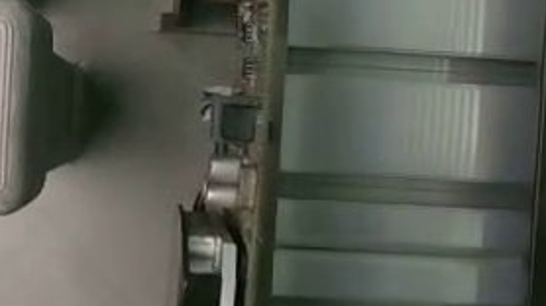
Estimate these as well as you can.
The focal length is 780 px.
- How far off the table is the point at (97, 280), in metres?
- 0.000 meters
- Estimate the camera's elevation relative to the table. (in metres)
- 0.242 meters
